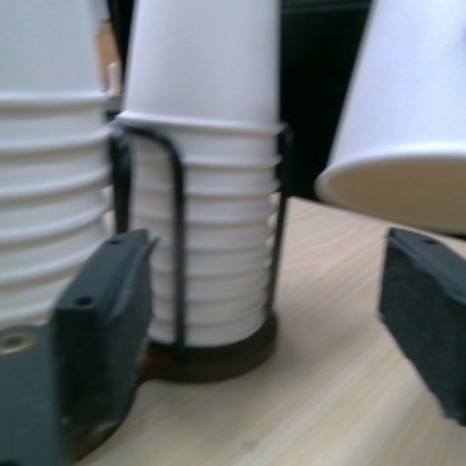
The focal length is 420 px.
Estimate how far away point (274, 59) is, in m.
0.215
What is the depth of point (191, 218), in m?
0.203
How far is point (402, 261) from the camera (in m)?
0.093
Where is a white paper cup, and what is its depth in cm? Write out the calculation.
Position in the image: (202, 55)
Edges: (130, 57), (276, 62)
Size in the image = √((276 - 130)² + (62 - 57)²) = 146 px
True size ≈ 7.2 cm
Depth = focal length × true size / size in the image = 420 × 7.2 / 146 = 20.7 cm
